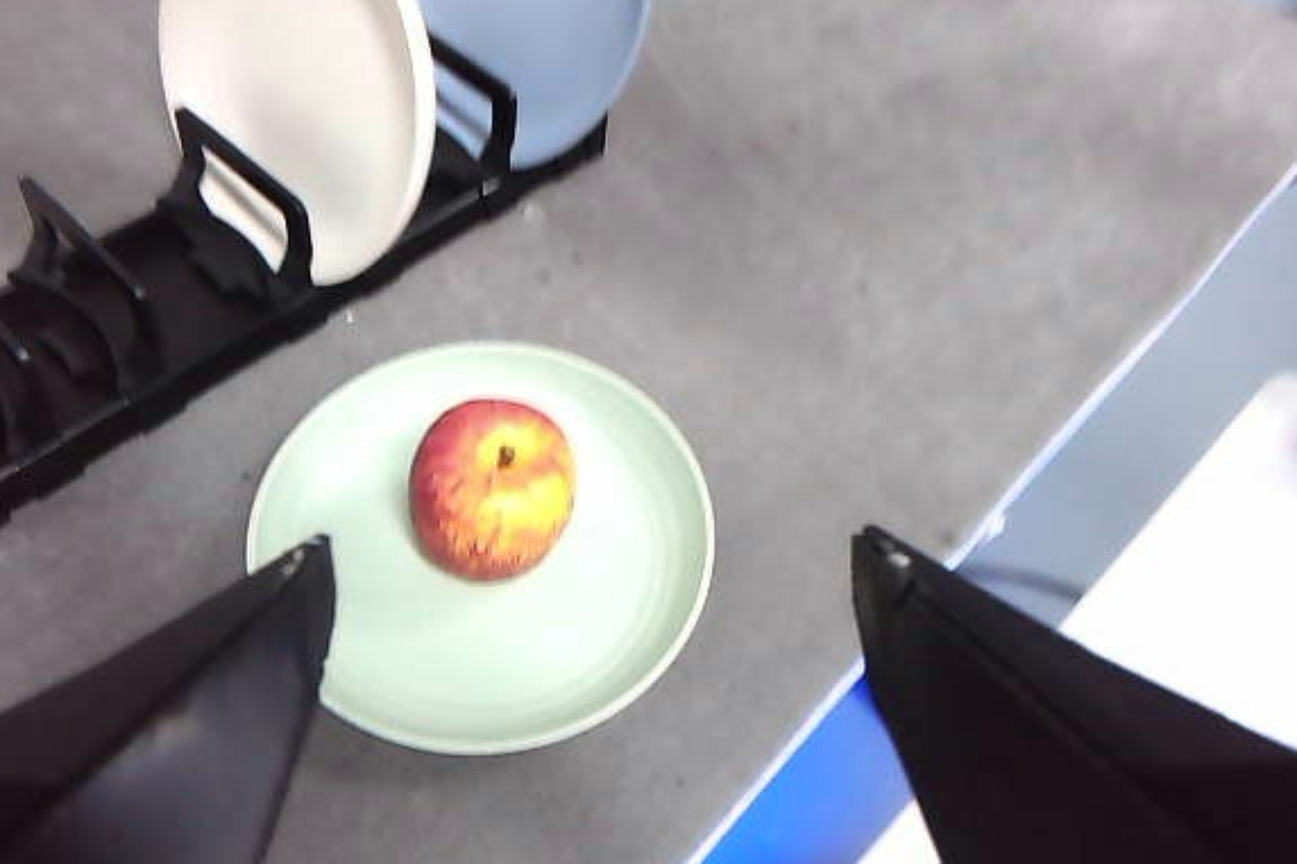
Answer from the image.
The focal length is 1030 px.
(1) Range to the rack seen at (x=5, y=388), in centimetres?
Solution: 47.7
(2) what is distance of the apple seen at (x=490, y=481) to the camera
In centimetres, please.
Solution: 41.6
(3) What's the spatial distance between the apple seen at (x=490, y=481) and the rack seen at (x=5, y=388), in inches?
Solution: 9.4
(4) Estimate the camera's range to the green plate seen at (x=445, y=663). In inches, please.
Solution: 16.9
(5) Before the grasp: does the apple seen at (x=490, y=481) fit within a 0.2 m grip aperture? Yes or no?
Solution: yes
